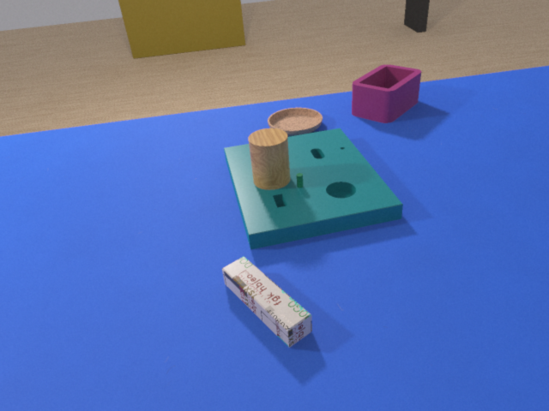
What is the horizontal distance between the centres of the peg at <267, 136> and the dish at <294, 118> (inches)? 5.7 inches
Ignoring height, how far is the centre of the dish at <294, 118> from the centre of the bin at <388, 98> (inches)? 4.7 inches
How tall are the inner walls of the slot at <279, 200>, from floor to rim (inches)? 0.5 inches
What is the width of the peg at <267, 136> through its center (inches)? 1.3 inches
